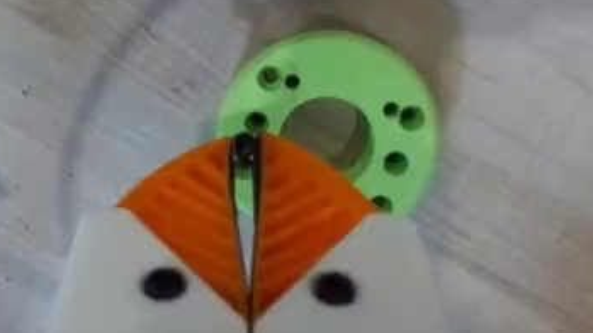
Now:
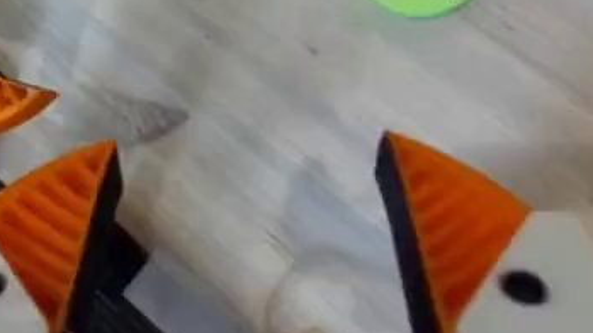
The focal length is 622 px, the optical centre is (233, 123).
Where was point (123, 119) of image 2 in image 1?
out of view
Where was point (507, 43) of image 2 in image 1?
[461, 256]
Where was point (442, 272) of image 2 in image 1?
on the gripper
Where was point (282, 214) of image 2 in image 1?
out of view
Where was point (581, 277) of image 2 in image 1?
on the gripper
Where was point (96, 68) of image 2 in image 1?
out of view
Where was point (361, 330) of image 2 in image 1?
out of view
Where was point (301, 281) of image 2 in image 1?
out of view
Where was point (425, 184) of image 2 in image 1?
on the gripper
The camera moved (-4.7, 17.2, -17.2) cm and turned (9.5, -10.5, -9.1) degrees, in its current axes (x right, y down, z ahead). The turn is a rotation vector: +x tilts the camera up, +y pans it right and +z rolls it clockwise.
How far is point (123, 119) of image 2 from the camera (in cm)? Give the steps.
In image 1: out of view, so can't triangulate
Depth by eye ≈ 48.4 cm
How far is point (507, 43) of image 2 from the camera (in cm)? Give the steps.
In image 1: (461, 256)
Lens distortion: small
With the camera's turn undone = (461, 256) rotated by (-9.5, 10.5, 9.1) degrees = (582, 437)
Parallax in y = 437 − 43 = 394 px
Pixels from centre = 437 − 123 = 314 px
Depth = (focal length × move down − pixels from centre × move ahead) / parallax = (622 × 17.2 − 314 × (-17.2)) / 394 = (10698.4 − (-5400.8)) / 394 = 16099.2 / 394 = 40.9 cm
